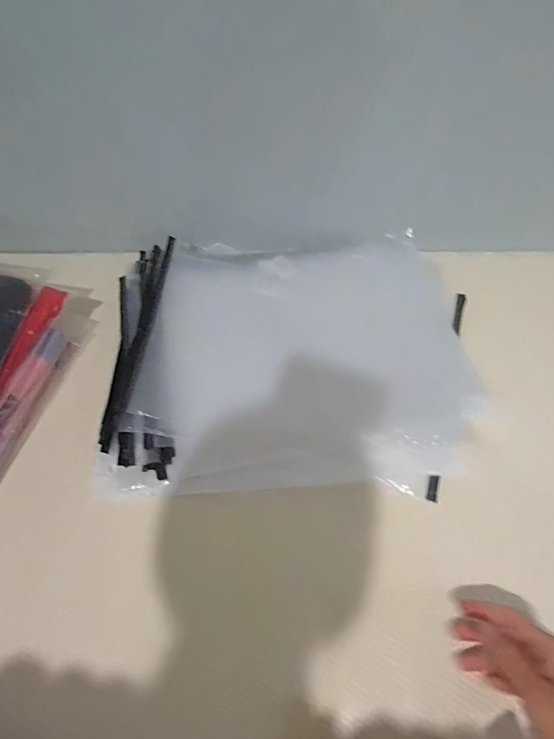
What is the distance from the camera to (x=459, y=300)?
1.912 ft

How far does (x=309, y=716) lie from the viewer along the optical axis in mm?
359

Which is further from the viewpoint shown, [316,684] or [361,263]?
[361,263]

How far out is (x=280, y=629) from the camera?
39.9 cm

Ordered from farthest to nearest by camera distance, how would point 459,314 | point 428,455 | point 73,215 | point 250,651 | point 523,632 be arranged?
point 73,215 > point 459,314 > point 428,455 > point 250,651 > point 523,632

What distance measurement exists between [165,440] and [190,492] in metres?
0.06

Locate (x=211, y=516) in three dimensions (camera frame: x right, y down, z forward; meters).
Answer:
(-0.071, 0.160, 0.451)

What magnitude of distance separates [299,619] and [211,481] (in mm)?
163

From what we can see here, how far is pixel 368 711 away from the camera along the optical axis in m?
0.36

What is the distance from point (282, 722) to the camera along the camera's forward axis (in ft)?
1.17

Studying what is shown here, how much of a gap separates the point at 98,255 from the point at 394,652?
0.72 metres

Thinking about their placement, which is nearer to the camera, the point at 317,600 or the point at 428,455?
the point at 317,600

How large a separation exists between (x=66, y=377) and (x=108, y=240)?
317mm

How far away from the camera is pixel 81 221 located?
676 mm

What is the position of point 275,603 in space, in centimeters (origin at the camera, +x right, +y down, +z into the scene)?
(-0.2, 23.2, 41.2)

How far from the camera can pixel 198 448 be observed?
474 millimetres

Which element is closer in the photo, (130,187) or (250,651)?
(250,651)

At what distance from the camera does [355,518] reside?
17.52 inches

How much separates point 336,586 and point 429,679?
0.11m

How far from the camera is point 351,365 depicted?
1.752 feet

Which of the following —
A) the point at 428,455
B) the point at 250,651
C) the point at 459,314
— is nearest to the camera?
the point at 250,651

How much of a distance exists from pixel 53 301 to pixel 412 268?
484mm

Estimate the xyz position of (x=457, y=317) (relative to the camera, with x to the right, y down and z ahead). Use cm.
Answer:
(24.8, -7.2, 57.0)
